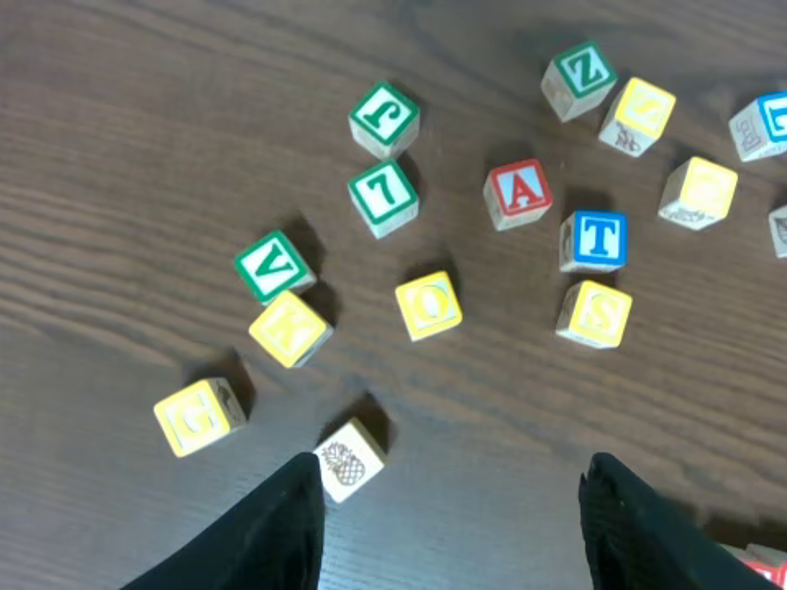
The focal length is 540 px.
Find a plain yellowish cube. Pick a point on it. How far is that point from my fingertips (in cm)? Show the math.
Where the fingertips would meet: pixel (442, 484), depth ≈ 9.5 cm
Plain yellowish cube: pixel (289, 328), depth ≈ 28.0 cm
Ahead = object depth - fingertip depth = 28.0 - 9.5 = 18.5 cm
Right of the fingertips ≈ -8.2 cm
Down from the fingertips ≈ -1.6 cm
Straight-line distance = sqrt(ahead^2 + right^2 + down^2) = sqrt(18.5^2 + (-8.2)^2 + (-1.6)^2) = 20.3 cm
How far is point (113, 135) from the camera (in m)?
0.32
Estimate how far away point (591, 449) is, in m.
0.31
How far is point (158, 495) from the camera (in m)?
0.29
